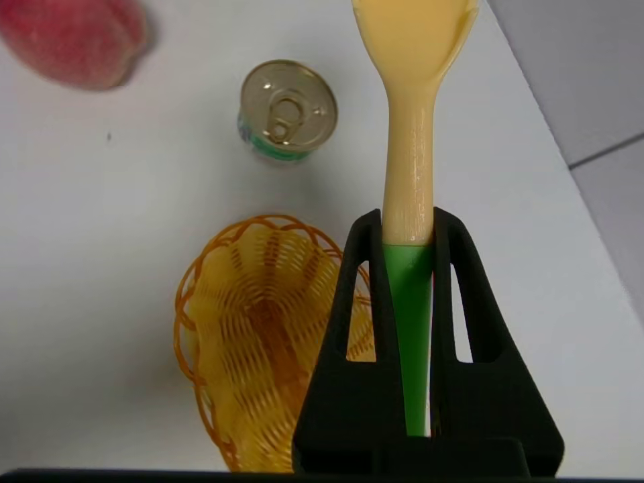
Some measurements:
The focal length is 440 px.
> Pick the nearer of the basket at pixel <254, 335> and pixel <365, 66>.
The basket at pixel <254, 335>.
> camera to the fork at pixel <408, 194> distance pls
11.3 centimetres.
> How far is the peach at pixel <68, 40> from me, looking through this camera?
24.1 centimetres.
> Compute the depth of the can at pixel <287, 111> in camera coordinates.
30.2 centimetres.
